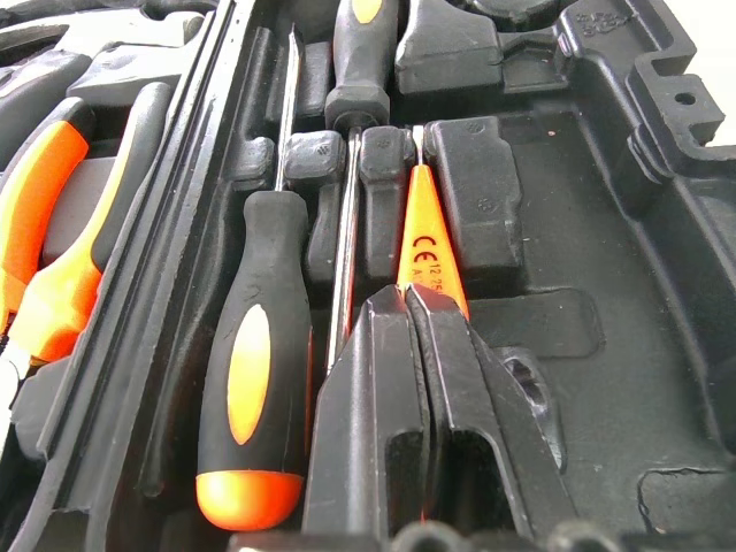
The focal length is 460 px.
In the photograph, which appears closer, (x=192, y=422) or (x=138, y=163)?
(x=192, y=422)

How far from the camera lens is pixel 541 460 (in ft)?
0.224

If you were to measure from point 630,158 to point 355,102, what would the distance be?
3.01 inches

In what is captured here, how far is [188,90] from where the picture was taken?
14.2 centimetres

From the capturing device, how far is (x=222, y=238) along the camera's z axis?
11.6 centimetres

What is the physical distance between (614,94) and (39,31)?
0.763 ft

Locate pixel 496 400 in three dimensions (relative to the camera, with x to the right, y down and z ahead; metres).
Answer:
(0.021, 0.021, 0.076)

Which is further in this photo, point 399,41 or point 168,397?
point 399,41

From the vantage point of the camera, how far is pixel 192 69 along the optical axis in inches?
5.83

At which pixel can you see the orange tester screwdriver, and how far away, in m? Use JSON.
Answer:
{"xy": [424, 236], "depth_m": 0.108}

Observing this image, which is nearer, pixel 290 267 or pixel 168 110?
pixel 290 267

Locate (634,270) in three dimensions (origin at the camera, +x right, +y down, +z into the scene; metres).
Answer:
(0.067, -0.002, 0.114)

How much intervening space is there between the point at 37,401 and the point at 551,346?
114mm

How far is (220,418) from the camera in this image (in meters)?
0.088

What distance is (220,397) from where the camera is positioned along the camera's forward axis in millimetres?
89

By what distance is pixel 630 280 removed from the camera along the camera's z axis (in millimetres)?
113

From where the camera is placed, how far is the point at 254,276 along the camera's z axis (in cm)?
10.5
